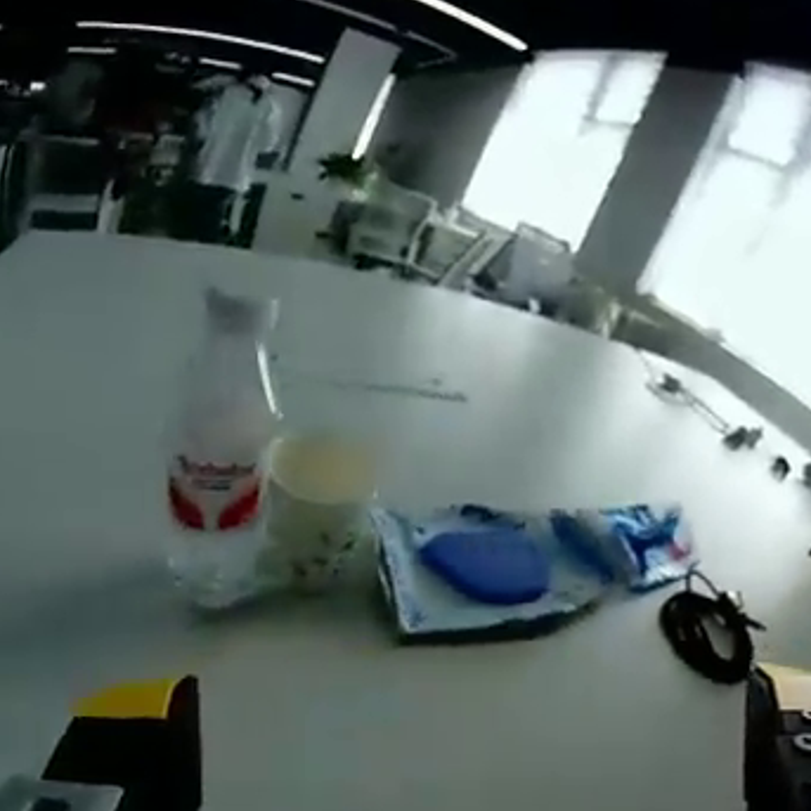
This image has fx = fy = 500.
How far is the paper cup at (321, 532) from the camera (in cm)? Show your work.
Actual size: about 9.2 cm
Edges: (321, 436), (321, 587)
Size in the image = 587 - 436 = 151 px
Distance from the camera = focal length * actual size / size in the image = 500 * 9.2 / 151 = 30.5 cm
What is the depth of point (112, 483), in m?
0.30
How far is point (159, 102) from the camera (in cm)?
206.5
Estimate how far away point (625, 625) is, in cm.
38.6
